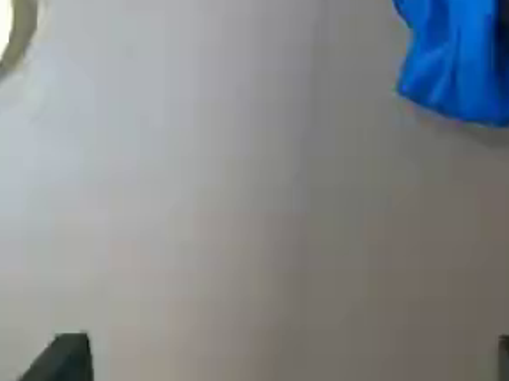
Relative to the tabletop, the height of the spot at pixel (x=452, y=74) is 26 millimeters.
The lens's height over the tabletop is 583 millimeters.
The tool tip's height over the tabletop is 440 millimeters.
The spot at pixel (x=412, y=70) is 19 millimeters above the tabletop.
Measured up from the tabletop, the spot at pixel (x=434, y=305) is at 0 millimeters.
